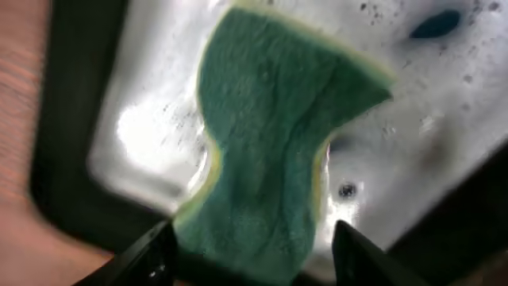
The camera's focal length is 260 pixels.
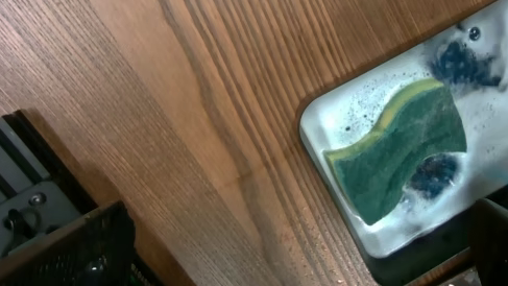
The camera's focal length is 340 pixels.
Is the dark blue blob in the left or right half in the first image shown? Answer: Right.
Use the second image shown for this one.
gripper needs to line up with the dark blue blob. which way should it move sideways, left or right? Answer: Right.
